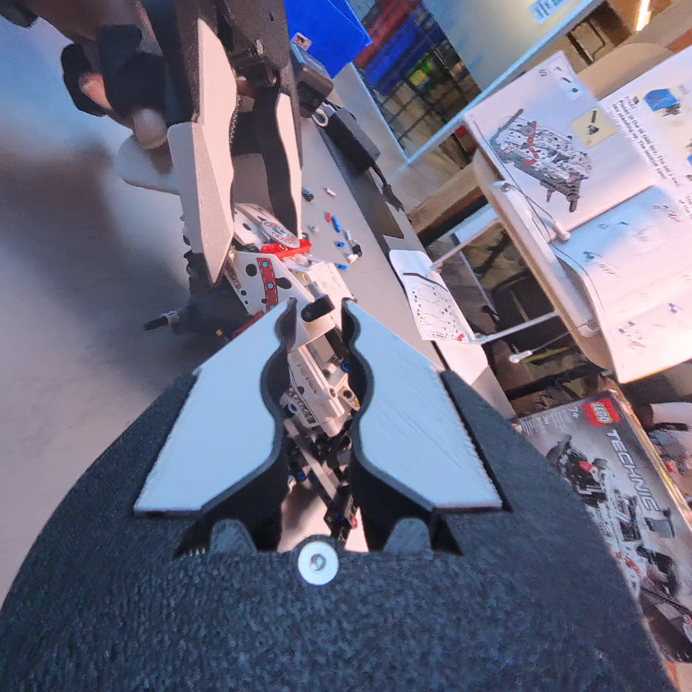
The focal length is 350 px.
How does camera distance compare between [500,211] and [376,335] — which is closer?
[376,335]

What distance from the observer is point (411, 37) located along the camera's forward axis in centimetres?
400.3

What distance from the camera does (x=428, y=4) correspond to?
144.96 inches

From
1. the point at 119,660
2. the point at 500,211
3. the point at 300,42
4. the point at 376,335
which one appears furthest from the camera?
the point at 300,42

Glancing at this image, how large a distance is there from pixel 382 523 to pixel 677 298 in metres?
0.493

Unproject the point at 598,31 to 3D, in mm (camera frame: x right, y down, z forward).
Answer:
(2717, -3421, 3930)

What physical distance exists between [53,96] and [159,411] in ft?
0.885

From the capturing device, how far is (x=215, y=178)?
0.141 meters

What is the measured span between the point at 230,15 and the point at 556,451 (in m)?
0.544

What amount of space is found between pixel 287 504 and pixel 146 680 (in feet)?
0.610

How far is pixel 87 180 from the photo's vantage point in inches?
8.14

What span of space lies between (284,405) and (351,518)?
7.4 centimetres

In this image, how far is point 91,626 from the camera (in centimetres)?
4.4

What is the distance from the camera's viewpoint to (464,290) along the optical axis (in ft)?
10.895

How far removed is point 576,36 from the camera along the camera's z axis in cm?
397.7

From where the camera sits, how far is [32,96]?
0.202 m

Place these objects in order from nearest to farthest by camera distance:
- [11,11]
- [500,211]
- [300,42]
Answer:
[11,11], [500,211], [300,42]

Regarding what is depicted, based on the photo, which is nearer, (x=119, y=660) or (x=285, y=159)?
(x=119, y=660)

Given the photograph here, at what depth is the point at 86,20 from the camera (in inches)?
5.84

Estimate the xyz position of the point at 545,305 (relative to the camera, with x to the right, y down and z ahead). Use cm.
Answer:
(119.7, -25.0, 221.2)

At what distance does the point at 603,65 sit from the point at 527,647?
0.589 meters

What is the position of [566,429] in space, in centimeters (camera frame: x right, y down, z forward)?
(28.4, 10.8, 48.1)
